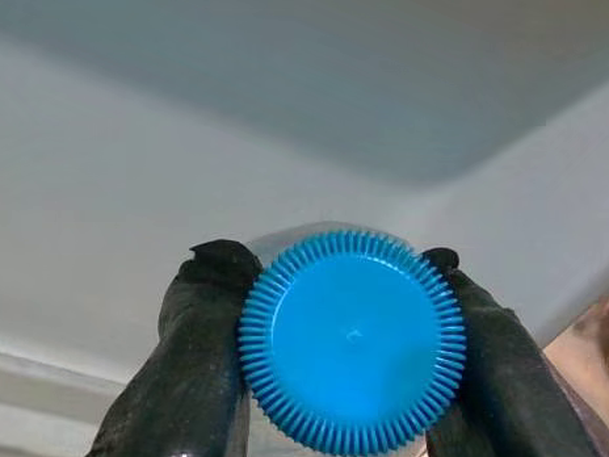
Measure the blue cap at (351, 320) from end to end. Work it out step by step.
Actual size ~ 3.1 cm
Endpoints: (351, 231), (351, 456)
Size in pixels = 456 - 231 = 225 px
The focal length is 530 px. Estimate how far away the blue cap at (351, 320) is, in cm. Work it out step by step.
Distance from the camera = focal length * actual size / size in pixels = 530 * 3.1 / 225 = 7.3 cm
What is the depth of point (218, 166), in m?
0.222
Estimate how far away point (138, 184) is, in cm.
22.8
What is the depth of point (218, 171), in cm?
22.3
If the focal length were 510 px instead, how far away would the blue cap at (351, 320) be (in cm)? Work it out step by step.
Distance from the camera = focal length * actual size / size in pixels = 510 * 3.1 / 225 = 7.0 cm
